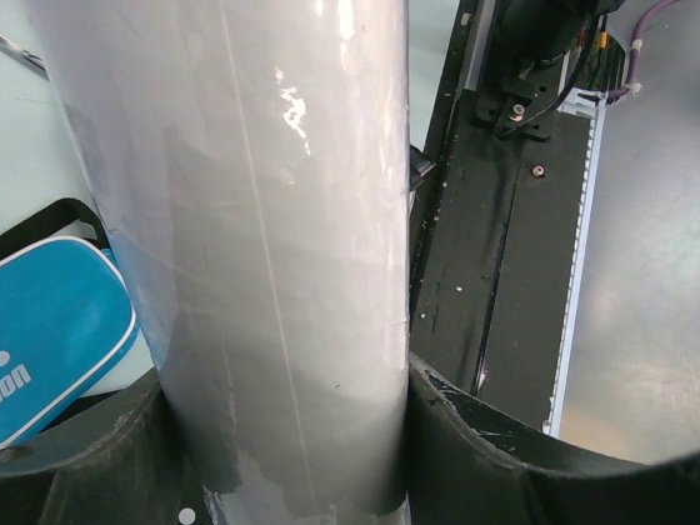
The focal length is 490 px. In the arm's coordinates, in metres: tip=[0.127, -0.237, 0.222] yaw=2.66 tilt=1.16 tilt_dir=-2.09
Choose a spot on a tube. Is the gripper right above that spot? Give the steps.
Tube: pixel (275, 225)
Spot straight below the gripper: (298, 361)
Offset right in the picture ≈ -0.008 m
Offset up in the picture ≈ 0.008 m
Picture right, in the arm's axes = (cos(yaw), sin(yaw)) = (cos(2.66), sin(2.66)) = (-0.886, 0.463)
Picture up, in the arm's axes = (-sin(yaw), cos(yaw)) = (-0.463, -0.886)
Move = offset right × picture right + offset up × picture up = -0.008 × (-0.886, 0.463) + 0.008 × (-0.463, -0.886) = (0.003, -0.011) m
Goal = tip + move = (0.127, -0.237) + (0.003, -0.011) = (0.130, -0.248) m
Length of the move = √(0.003² + (-0.011)²) = 0.011 m
Lined up (within 0.02 m)? 0.011 < 0.02, so yes
